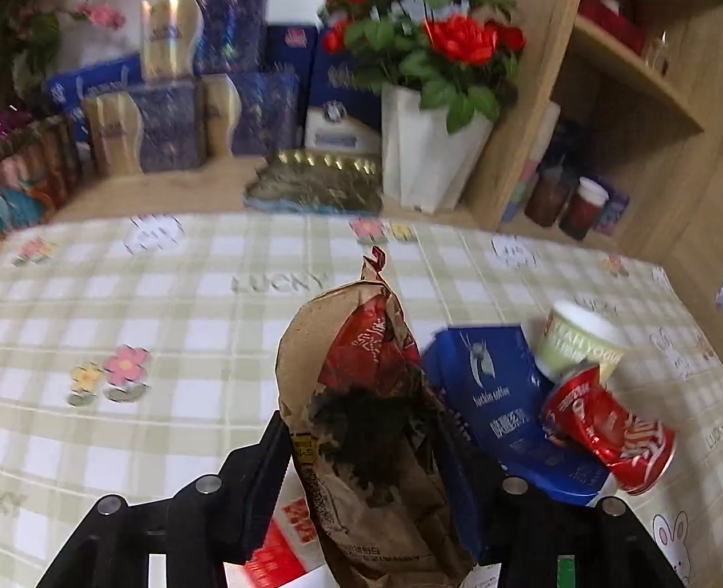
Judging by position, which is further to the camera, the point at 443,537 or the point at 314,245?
the point at 314,245

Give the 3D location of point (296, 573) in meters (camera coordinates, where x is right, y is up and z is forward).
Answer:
(-0.035, -0.145, 0.139)

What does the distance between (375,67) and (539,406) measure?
448mm

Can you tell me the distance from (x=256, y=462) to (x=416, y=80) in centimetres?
44.8

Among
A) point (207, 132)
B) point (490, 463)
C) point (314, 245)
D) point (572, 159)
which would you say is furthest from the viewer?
point (572, 159)

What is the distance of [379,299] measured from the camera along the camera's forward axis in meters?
0.113

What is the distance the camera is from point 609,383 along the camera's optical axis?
1.012 ft

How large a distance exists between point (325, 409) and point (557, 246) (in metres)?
0.535

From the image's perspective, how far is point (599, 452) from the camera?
15.2 cm

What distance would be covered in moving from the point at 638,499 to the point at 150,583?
398 millimetres

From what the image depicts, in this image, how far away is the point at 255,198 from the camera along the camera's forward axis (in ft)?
1.581

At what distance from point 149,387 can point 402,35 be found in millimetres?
432

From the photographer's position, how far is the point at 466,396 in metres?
0.197

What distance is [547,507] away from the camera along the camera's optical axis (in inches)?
2.30

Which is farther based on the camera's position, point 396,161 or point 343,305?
point 396,161

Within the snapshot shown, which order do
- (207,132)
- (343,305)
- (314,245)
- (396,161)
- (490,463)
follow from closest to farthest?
(490,463), (343,305), (314,245), (396,161), (207,132)

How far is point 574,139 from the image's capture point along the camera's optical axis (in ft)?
2.291

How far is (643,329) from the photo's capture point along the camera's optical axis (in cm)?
39.8

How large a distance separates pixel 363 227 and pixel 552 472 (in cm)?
34.0

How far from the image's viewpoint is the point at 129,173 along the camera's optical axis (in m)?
0.522

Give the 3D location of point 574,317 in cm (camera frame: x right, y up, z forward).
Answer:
(17.5, -1.6, 25.2)

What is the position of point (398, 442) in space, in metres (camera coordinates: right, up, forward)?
(0.011, -0.041, 0.092)

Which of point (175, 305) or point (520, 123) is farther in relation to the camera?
point (520, 123)
